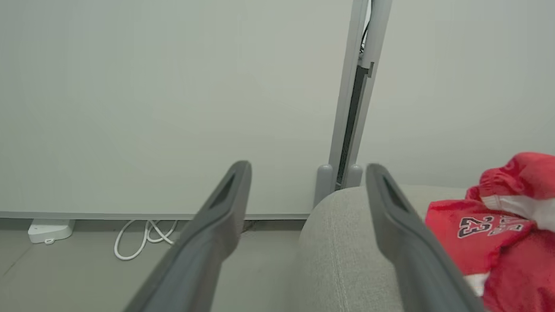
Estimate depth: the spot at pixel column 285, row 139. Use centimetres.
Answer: 68.7 cm
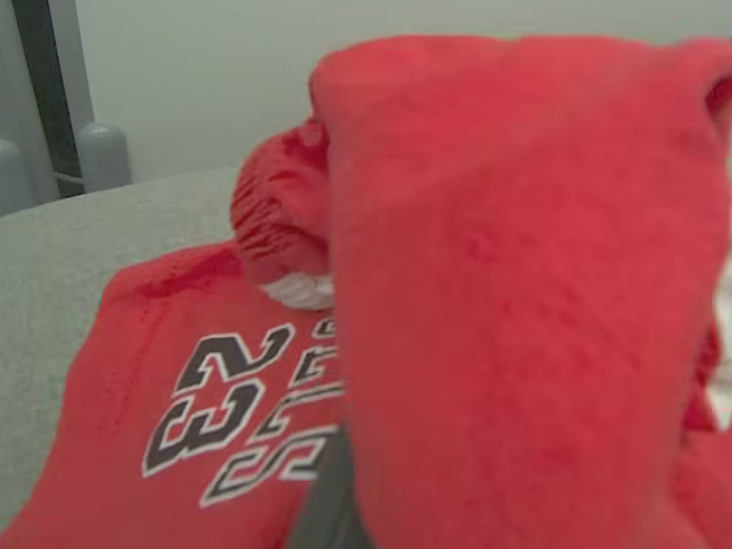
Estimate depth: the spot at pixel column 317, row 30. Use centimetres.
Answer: 54.5 cm
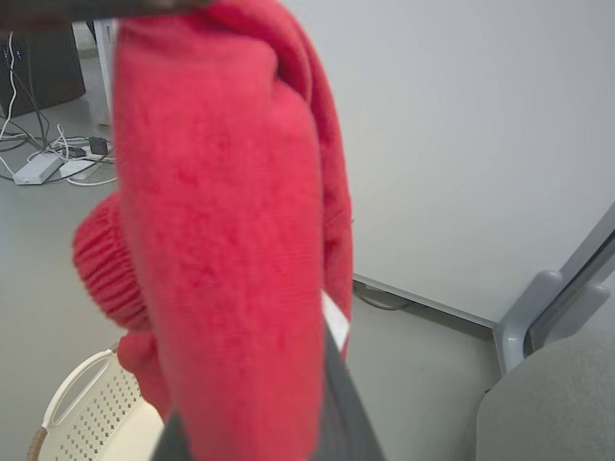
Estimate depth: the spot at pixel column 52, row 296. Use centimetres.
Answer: 62.7 cm
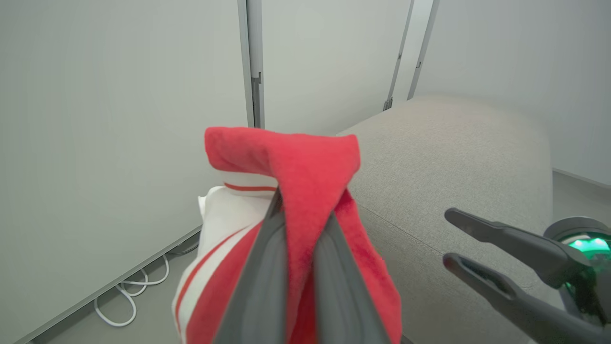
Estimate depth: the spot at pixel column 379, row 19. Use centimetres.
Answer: 109.6 cm
